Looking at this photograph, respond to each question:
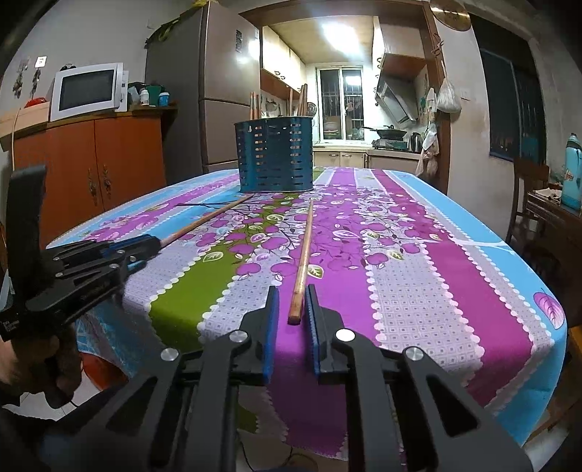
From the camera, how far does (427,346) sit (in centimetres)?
8.7

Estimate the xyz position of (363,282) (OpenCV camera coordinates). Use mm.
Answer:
(49, 32, 146)

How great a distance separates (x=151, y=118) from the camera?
0.867 meters

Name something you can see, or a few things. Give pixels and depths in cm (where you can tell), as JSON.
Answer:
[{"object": "microwave", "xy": [88, 91]}, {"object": "brown cabinet", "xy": [97, 173]}, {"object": "table", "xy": [455, 275], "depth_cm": 14.0}]

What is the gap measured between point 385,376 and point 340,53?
12.261 ft

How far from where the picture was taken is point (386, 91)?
2.045 metres

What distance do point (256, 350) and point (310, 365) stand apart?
0.116 feet

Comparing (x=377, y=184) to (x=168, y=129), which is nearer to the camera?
(x=377, y=184)

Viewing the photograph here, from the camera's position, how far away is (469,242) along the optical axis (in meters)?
0.188

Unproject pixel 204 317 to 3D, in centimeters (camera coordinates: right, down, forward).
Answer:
(-5.1, 4.7, 11.8)

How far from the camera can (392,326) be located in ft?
0.345

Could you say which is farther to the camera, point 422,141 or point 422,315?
point 422,141

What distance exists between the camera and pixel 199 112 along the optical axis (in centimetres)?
93.4

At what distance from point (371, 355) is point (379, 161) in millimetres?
1791

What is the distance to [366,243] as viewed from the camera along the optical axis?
0.201 meters

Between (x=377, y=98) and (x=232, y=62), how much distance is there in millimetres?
2579

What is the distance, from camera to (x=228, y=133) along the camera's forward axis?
3.649 feet
